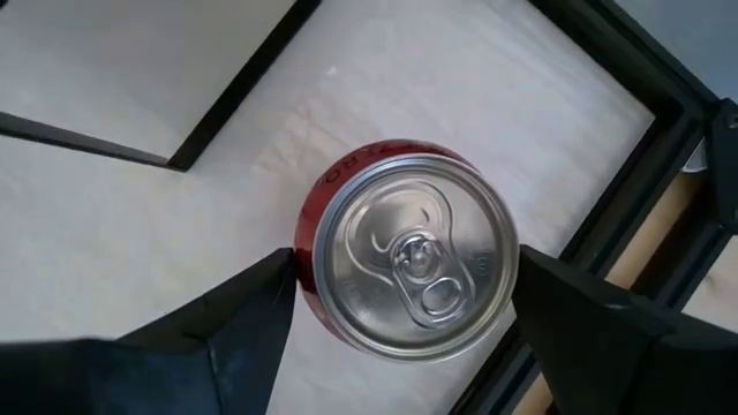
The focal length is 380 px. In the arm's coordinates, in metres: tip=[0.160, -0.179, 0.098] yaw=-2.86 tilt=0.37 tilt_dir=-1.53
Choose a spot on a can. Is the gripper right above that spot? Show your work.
Can: at (406, 236)
Spot straight below the gripper: (404, 270)
Gap right in the picture ≈ -0.002 m
Gap up in the picture ≈ 0.011 m
Picture right, in the arm's axes = (cos(yaw), sin(yaw)) = (cos(-2.86), sin(-2.86)) = (-0.961, -0.278)
Picture up, in the arm's axes = (-sin(yaw), cos(yaw)) = (0.278, -0.961)
Move = gap right × picture right + gap up × picture up = -0.002 × (-0.961, -0.278) + 0.011 × (0.278, -0.961) = (0.005, -0.010) m
Goal = tip + move = (0.160, -0.179) + (0.005, -0.010) = (0.165, -0.189) m
Length of the move = √(0.005² + (-0.010)²) = 0.011 m
Lined up (within 0.02 m)? 0.011 < 0.02, so yes
